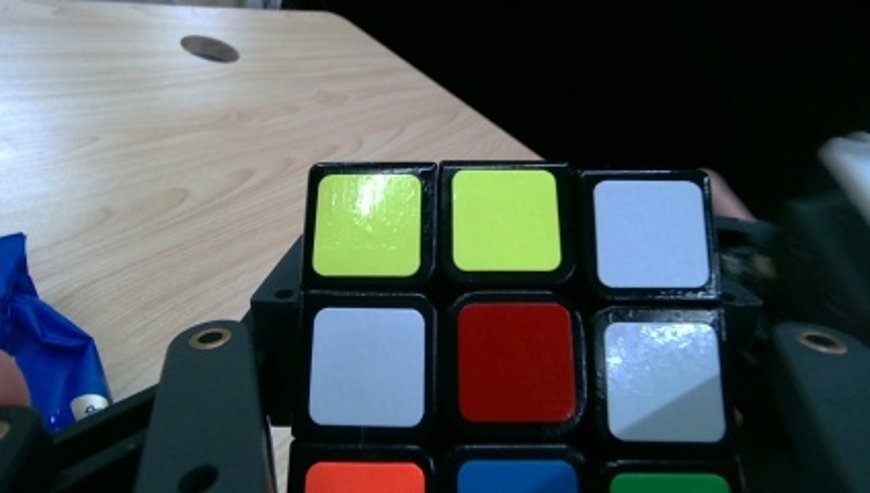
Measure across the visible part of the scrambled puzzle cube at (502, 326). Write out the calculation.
Actual size: about 6.7 cm
Endpoints: (300, 326), (723, 326)
Apparent size = 723 - 300 = 423 px
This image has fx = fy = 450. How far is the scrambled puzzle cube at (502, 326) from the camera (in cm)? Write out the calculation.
Depth = focal length * actual size / apparent size = 450 * 6.7 / 423 = 7.1 cm
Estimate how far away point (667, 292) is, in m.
0.070
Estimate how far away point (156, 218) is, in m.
0.250
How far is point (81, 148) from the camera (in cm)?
26.4
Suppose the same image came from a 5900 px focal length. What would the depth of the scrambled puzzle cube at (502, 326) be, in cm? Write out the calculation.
Depth = focal length * actual size / apparent size = 5900 * 6.7 / 423 = 93.5 cm
